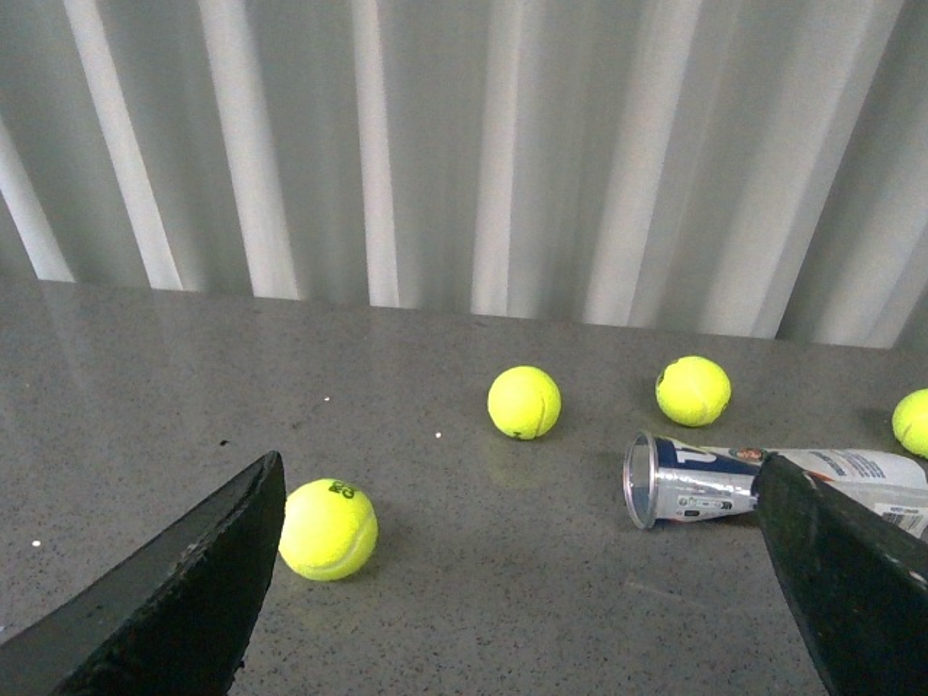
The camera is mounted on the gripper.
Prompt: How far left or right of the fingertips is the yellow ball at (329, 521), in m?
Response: left: 0.093 m

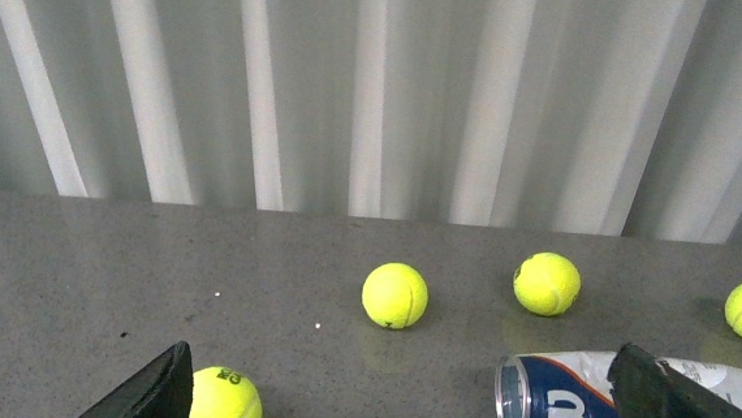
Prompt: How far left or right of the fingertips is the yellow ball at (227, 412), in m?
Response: left: 0.095 m

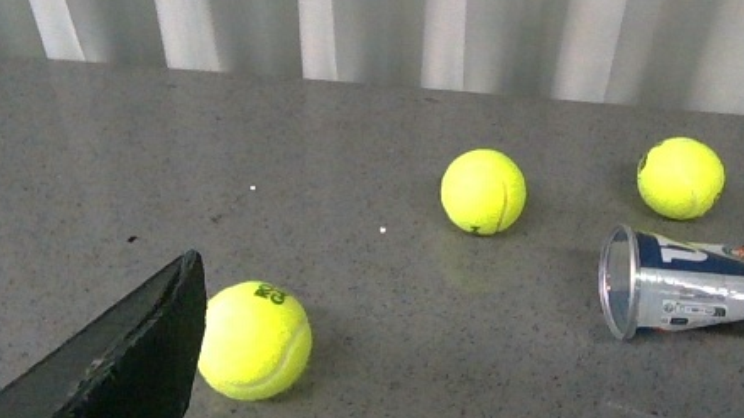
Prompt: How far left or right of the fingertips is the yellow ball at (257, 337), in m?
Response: left: 0.093 m

